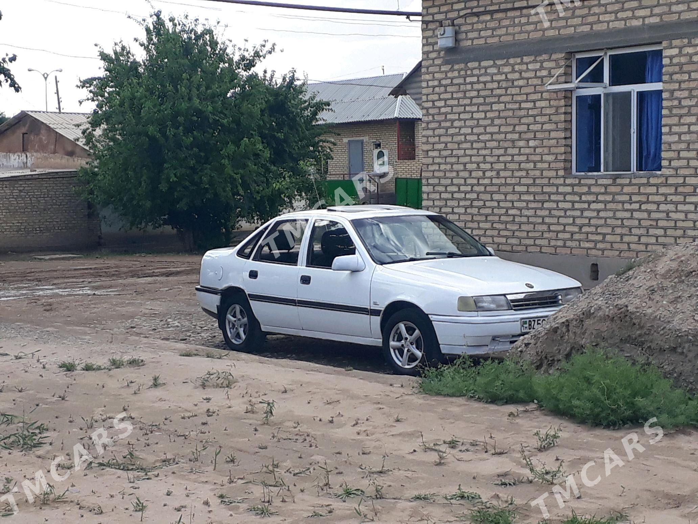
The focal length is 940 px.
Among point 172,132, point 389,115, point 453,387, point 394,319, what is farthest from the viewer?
point 389,115

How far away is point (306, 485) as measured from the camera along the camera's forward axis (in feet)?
16.5

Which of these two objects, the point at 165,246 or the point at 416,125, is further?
the point at 416,125

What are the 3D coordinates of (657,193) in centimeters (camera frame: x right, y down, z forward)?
(382, -85, 1159)

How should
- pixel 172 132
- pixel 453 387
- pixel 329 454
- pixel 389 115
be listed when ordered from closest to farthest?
pixel 329 454, pixel 453 387, pixel 172 132, pixel 389 115

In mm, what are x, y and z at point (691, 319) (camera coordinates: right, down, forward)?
(2399, 400, 6570)

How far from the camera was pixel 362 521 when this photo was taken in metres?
4.48

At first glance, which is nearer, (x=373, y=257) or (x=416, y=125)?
(x=373, y=257)

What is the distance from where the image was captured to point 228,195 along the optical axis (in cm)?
2494

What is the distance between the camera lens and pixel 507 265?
29.8 ft

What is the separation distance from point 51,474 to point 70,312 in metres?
8.74

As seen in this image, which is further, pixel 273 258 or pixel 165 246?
pixel 165 246

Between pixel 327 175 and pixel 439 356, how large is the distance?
3705 cm

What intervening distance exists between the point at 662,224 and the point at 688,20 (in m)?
2.45

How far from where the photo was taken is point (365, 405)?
6.77m

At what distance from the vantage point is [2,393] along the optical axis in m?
7.48

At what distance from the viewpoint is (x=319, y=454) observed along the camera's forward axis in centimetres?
560

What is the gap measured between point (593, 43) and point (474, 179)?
8.12 ft

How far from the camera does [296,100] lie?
1095 inches

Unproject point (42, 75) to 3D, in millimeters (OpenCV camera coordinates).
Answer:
(-18755, -11423, 57375)

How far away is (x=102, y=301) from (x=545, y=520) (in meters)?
11.7

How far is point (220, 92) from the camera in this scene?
979 inches

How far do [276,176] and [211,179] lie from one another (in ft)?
7.62
